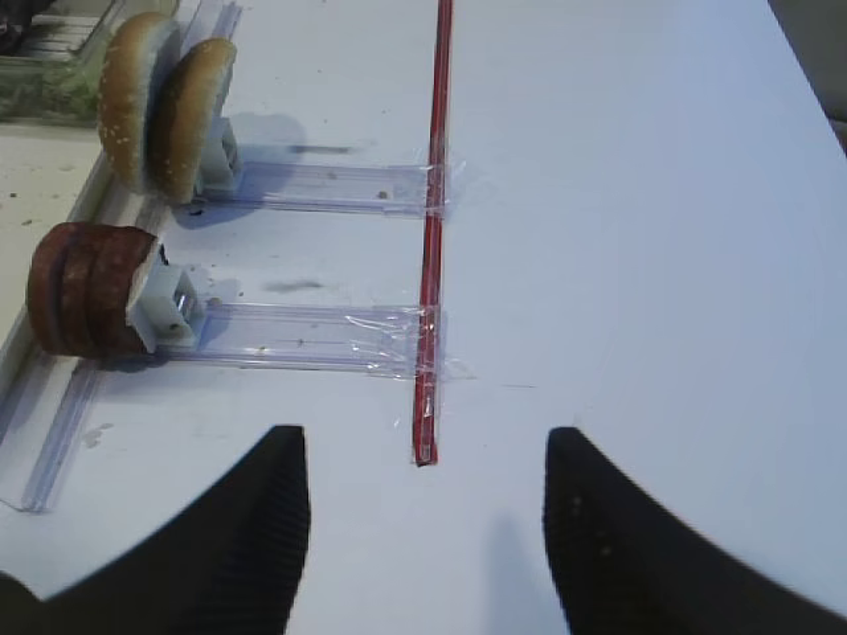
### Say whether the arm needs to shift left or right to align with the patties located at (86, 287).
left

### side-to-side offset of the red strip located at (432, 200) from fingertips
right 0.2 inches

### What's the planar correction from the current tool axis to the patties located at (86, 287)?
left 5.7 inches, down 1.0 inches

